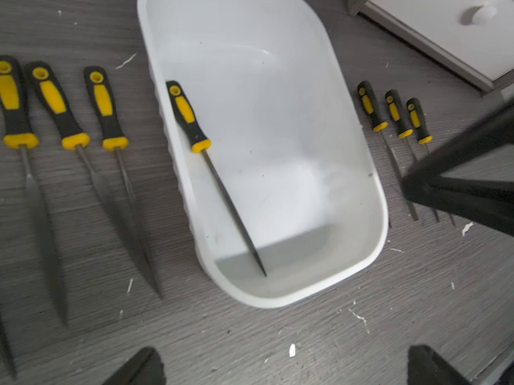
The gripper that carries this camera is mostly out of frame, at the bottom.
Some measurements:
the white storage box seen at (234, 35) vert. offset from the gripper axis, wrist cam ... Up by 101 millimeters.
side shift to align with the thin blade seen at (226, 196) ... Left by 45 millimeters.
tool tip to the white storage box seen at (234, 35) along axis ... 256 millimeters.
